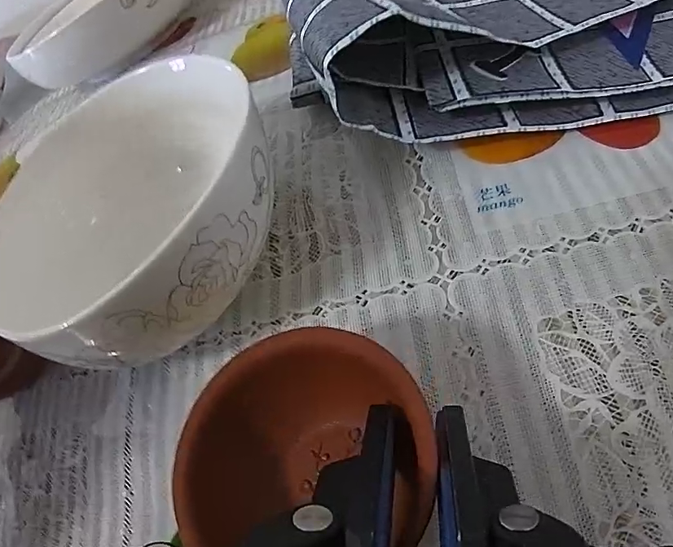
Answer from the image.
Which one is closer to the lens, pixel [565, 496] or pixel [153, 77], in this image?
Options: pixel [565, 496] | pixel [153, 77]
pixel [565, 496]

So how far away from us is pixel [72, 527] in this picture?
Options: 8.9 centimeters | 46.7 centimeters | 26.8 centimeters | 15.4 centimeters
15.4 centimeters

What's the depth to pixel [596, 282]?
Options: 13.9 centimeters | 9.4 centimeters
13.9 centimeters

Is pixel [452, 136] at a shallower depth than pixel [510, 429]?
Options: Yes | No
No

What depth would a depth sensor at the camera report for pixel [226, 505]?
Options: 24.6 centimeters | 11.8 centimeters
11.8 centimeters

